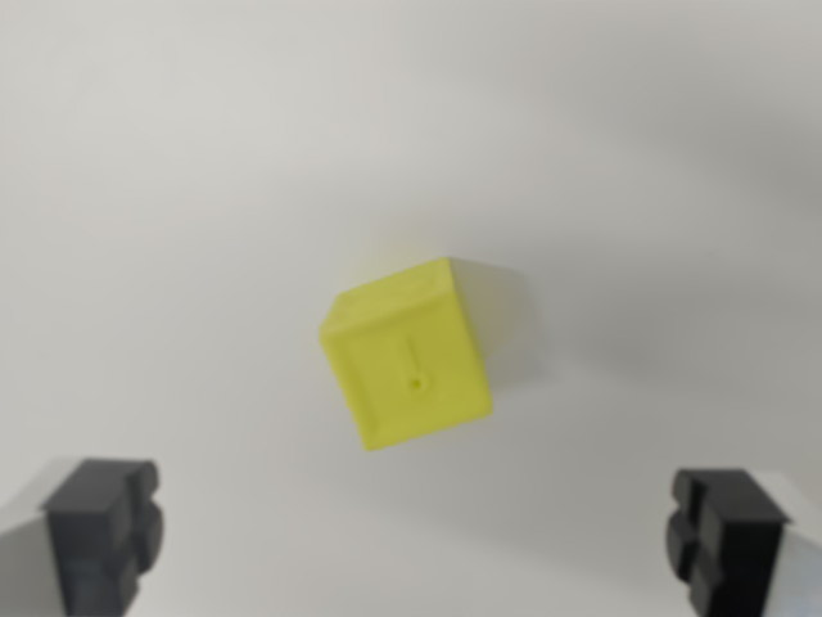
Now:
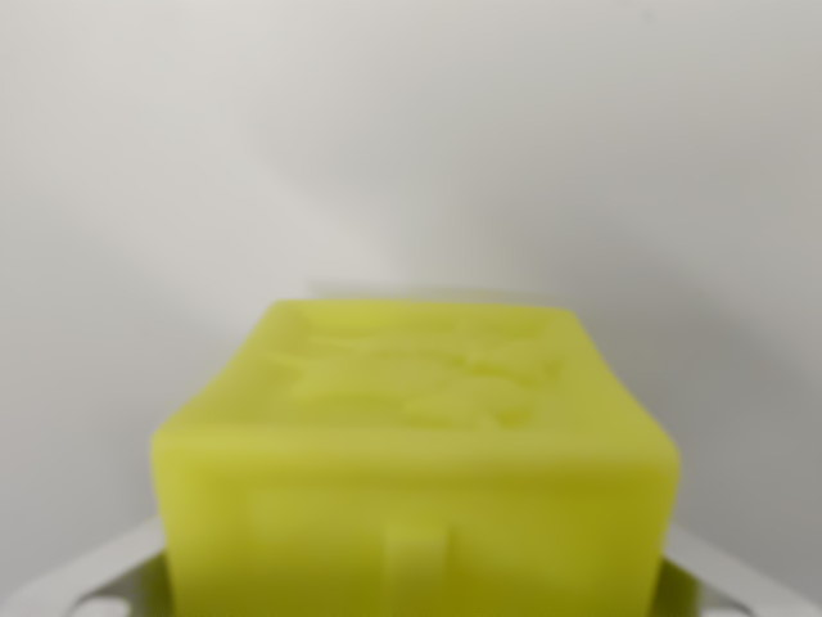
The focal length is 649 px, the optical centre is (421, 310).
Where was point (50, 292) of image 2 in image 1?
[242, 336]
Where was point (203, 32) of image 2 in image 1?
[267, 210]
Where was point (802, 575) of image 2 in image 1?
[626, 345]
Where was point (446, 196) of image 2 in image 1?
[387, 235]
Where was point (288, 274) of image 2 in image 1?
[335, 293]
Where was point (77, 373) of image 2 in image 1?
[264, 367]
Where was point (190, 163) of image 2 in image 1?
[279, 262]
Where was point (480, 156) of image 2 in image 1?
[394, 214]
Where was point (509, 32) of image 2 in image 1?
[385, 162]
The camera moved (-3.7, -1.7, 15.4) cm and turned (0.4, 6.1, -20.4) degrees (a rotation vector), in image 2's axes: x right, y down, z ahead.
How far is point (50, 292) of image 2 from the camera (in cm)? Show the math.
Same point in image 1: (242, 336)
Lens distortion: small
Corrected for the turn = (242, 336) rotated by (-0.4, -6.1, 20.4) degrees = (168, 263)
Disparity in x = 168 - 50 = 118 px
Pixels from centre = 168 - 421 = -253 px
Depth = (focal length * move right - pixels from centre * move ahead) / disparity = (649 * (-3.7) - (-253) * 15.4) / 118 = (-2401.3 - (-3896.2)) / 118 = 1494.9 / 118 = 12.7 cm
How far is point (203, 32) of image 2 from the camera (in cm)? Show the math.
Same point in image 1: (267, 210)
Lens distortion: small
Corrected for the turn = (267, 210) rotated by (-0.4, -6.1, 20.4) degrees = (239, 151)
Disparity in y = 151 - 32 = 119 px
Pixels from centre = 151 - 310 = -159 px
Depth = (focal length * move down - pixels from centre * move ahead) / disparity = (649 * (-1.7) - (-159) * 15.4) / 119 = (-1103.3 - (-2448.6)) / 119 = 1345.3 / 119 = 11.3 cm
